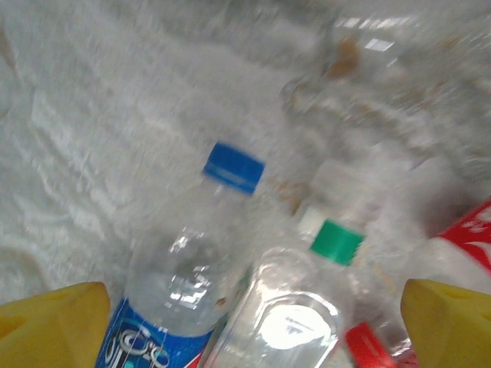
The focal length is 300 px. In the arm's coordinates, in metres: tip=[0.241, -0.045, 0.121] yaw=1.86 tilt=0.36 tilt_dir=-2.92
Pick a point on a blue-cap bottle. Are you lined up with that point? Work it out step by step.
Blue-cap bottle: pixel (180, 291)
Going straight down, the gripper lands at: (249, 223)
Gap right in the image ≈ -0.038 m
Gap up in the image ≈ -0.029 m
Image right, in the arm's axes = (cos(yaw), sin(yaw)) = (cos(1.86), sin(1.86)) = (-0.285, 0.958)
Image up, in the arm's axes = (-sin(yaw), cos(yaw)) = (-0.958, -0.285)
Move = gap right × image right + gap up × image up = -0.038 × (-0.285, 0.958) + (-0.029) × (-0.958, -0.285) = (0.039, -0.028) m
Target = tip + move = (0.241, -0.045) + (0.039, -0.028) = (0.280, -0.073) m
Length of the move = √(0.039² + (-0.028)²) = 0.048 m
Lined up (within 0.02 m)? 0.048 ≥ 0.02, so no
